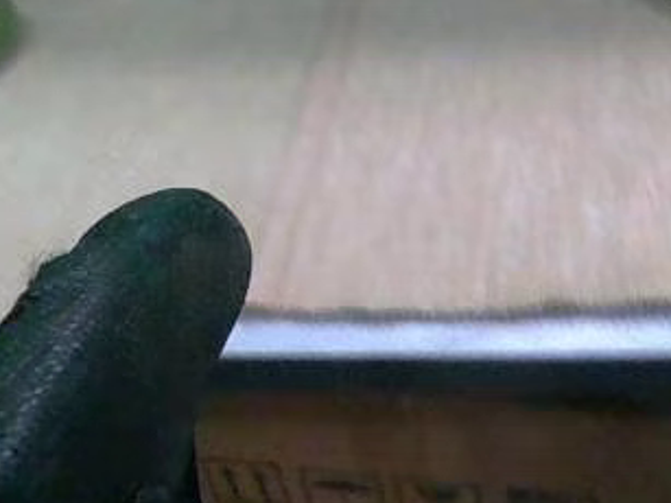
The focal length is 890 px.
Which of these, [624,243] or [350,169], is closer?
[624,243]

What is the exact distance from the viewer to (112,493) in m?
0.07

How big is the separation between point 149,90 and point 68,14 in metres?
0.10

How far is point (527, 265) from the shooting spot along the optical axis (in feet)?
0.84

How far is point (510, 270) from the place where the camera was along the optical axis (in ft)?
0.84

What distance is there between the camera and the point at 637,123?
29.5 centimetres

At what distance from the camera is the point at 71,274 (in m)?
0.08

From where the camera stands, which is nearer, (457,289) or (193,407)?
(193,407)

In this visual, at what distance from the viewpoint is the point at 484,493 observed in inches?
19.14

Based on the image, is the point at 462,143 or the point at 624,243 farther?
the point at 462,143

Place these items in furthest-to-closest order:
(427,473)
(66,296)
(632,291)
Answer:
(427,473) > (632,291) > (66,296)

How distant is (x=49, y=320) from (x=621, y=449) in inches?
16.10

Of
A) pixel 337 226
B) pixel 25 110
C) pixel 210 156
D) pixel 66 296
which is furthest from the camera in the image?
pixel 25 110

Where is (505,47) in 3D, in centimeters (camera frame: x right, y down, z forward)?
(6.8, -8.2, 34.5)

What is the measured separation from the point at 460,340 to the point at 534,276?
0.099 ft

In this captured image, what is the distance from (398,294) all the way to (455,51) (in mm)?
135

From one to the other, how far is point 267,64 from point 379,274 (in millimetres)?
138

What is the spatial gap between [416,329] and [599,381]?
0.169ft

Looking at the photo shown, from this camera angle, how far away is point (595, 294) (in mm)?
243

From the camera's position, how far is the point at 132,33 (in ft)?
1.33

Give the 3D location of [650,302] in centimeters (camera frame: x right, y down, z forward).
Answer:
(8.7, 1.4, 23.7)

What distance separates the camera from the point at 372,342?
24.6cm

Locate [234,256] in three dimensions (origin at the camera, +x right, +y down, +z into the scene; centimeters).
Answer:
(-1.1, 0.0, 10.0)
